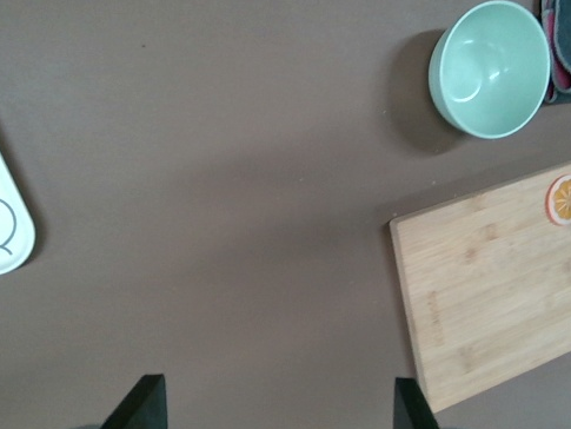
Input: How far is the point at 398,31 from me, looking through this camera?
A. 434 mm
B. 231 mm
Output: A. 434 mm
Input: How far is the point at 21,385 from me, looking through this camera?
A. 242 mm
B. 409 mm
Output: B. 409 mm
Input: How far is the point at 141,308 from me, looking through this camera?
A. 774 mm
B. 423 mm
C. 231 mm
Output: B. 423 mm
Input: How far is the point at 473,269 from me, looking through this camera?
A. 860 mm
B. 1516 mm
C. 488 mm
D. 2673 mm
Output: C. 488 mm
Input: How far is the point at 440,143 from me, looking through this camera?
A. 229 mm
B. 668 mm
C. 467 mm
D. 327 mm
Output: C. 467 mm
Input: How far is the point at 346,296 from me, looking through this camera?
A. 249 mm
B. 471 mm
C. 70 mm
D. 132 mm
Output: B. 471 mm
